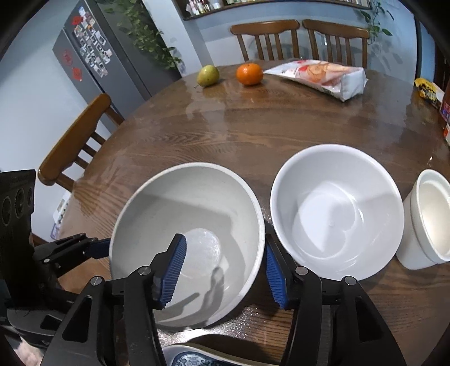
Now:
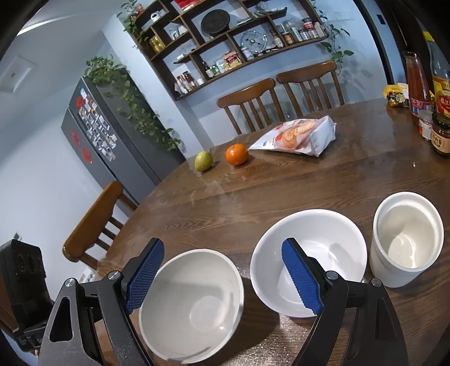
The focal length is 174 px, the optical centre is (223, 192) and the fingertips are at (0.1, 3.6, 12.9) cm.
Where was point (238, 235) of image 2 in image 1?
[244, 157]
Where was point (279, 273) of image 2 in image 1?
[294, 213]
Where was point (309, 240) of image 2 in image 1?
[333, 182]
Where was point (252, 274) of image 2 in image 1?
[274, 208]
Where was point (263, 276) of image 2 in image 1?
[283, 213]
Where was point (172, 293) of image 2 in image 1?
[160, 212]
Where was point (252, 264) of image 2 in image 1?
[273, 195]
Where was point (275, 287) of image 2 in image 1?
[289, 230]
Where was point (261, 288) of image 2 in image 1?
[283, 228]
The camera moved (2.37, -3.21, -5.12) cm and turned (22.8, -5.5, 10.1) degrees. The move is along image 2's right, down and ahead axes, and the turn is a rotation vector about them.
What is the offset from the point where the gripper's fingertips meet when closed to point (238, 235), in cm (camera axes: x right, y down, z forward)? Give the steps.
In image 1: (244, 157)
Lens distortion: small
Without the rotation = (244, 157) rotated by (-22.8, 5.5, -10.1) degrees = (261, 222)
Disparity in x = 261 - 238 = 23 px
Pixels from centre = 261 - 223 = 38 px
Depth = (focal length × move right - pixels from centre × move ahead) / disparity = (174 × 2.37 - 38 × (-5.12)) / 23 = (412.38 - (-194.56)) / 23 = 606.94 / 23 = 26.4 cm
Right of the camera ≈ 2.4 cm
Down from the camera ≈ 6.7 cm
Offset = (right, down, depth) - fingertips = (2.4, 6.7, 26.4) - (0.1, 3.6, 12.9) = (2.3, 3.1, 13.5) cm
Between the fingers? no
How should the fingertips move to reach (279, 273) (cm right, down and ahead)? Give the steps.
In image 1: (294, 213)
Lens distortion: large, but it has little effect on this depth
Without the rotation = (294, 213) rotated by (-22.8, 5.5, -10.1) degrees = (335, 276)
Disparity in x = 335 - 279 = 56 px
Pixels from centre = 335 - 223 = 112 px
Depth = (focal length × move right - pixels from centre × move ahead) / disparity = (174 × 2.37 - 112 × (-5.12)) / 56 = (412.38 - (-573.44)) / 56 = 985.82 / 56 = 17.6 cm
Right of the camera ≈ 6.4 cm
Down from the camera ≈ 9.2 cm
Offset = (right, down, depth) - fingertips = (6.4, 9.2, 17.6) - (0.1, 3.6, 12.9) = (6.3, 5.6, 4.7) cm
Between the fingers? no
